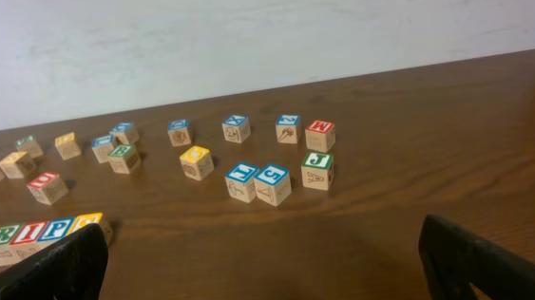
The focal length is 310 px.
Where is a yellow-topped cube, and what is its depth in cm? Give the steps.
Position in the image: (197, 160)
Edges: (184, 173), (209, 152)
Apparent size = sqrt((209 - 184)^2 + (173 - 152)^2) = 33 px
Physical size: about 4.4 cm
Depth = focal length * physical size / apparent size = 310 * 4.4 / 33 = 41.3 cm
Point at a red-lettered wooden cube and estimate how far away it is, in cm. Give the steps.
Position in the image: (47, 186)
Edges: (40, 175), (56, 200)
Apparent size = sqrt((56 - 40)^2 + (200 - 175)^2) = 30 px
Physical size: about 4.0 cm
Depth = focal length * physical size / apparent size = 310 * 4.0 / 30 = 41.3 cm
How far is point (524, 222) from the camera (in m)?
0.271
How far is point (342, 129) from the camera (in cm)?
44.8
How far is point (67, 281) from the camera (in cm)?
7.5
